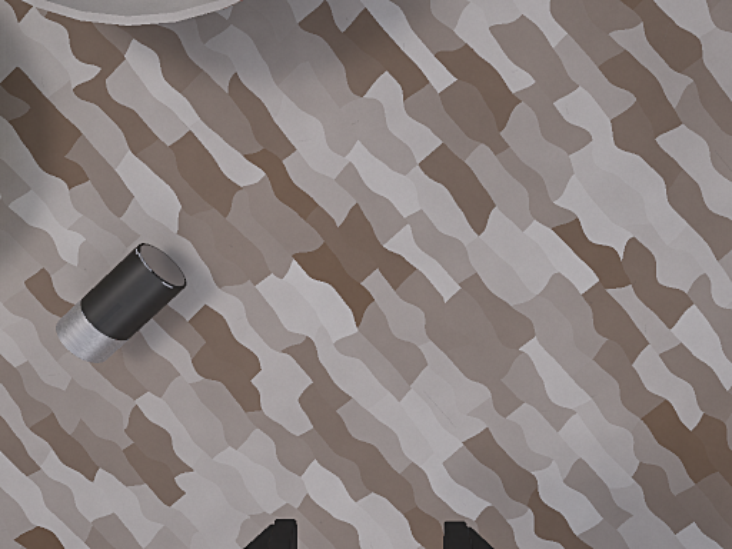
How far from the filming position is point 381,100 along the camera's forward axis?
22.2cm

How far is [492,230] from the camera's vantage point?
0.226m

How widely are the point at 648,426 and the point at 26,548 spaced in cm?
30.3

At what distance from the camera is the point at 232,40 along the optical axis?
0.728 ft

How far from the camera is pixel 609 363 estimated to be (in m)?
0.231

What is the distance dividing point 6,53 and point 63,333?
0.415 ft

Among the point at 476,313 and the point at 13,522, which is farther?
the point at 13,522

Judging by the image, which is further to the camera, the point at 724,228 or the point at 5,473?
the point at 5,473

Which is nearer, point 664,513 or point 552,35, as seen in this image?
point 552,35

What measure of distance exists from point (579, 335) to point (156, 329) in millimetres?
192

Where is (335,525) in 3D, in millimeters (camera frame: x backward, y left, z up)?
(-246, 15, -119)

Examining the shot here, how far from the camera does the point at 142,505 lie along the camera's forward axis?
24.9 cm

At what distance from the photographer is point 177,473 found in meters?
0.246

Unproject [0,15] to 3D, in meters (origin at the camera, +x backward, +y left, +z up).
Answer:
(-0.225, 0.159, 0.113)

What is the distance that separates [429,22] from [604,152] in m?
0.092

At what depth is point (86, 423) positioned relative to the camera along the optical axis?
246mm

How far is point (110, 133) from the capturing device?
229 mm

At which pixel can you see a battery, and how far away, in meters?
[120, 303], 0.211 meters
